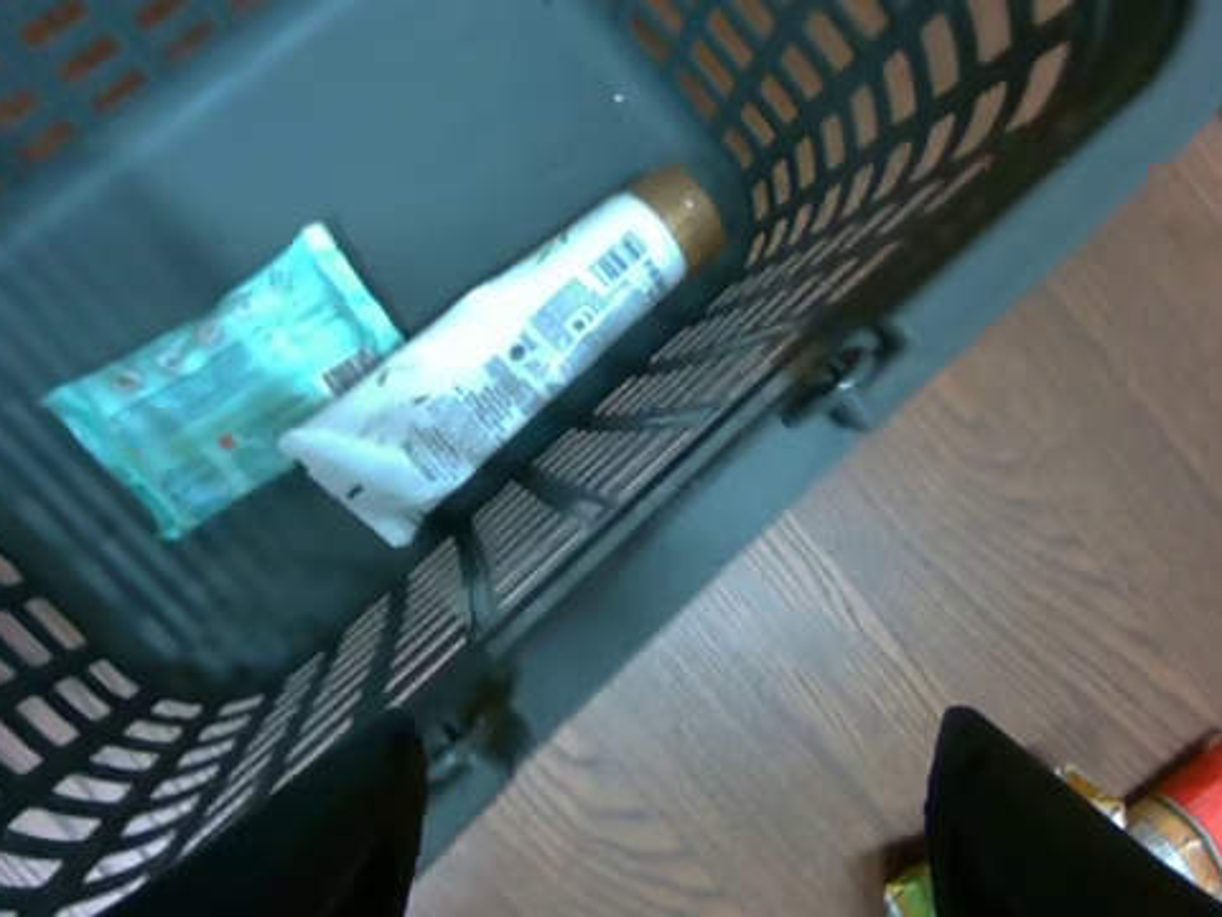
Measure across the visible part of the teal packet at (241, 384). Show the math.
Physical span ≈ 12.9 cm
Edges: (107, 471), (375, 298)
Apparent span = √((375 − 107)² + (471 − 298)²) = 319 px
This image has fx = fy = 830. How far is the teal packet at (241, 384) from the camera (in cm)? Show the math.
Depth = focal length × physical span / apparent span = 830 × 12.9 / 319 = 33.6 cm
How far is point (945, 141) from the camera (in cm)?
25.4
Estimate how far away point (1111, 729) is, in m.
0.485
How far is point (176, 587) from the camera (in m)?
0.360
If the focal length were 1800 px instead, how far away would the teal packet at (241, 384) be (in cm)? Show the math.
Depth = focal length × physical span / apparent span = 1800 × 12.9 / 319 = 72.8 cm
